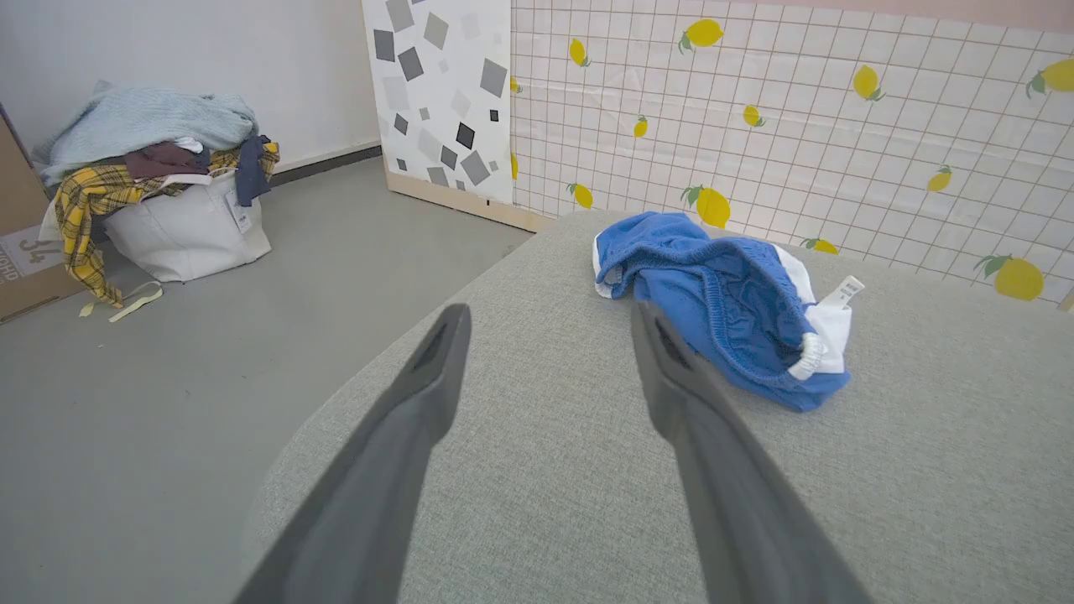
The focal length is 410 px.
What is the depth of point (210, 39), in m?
1.25
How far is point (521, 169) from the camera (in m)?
1.20
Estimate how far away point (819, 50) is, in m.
0.74
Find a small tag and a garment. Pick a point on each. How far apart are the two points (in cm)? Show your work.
Small tag: pixel (836, 299), depth: about 27.8 cm
Garment: pixel (728, 288), depth: about 28.3 cm
Offset across the image: about 7.4 cm
Depth offset = 28.3 - 27.8 = 0.5 cm
Total distance = sqrt(offset across the image^2 + depth offset^2) = sqrt(7.4^2 + 0.5^2) = 7.4 cm
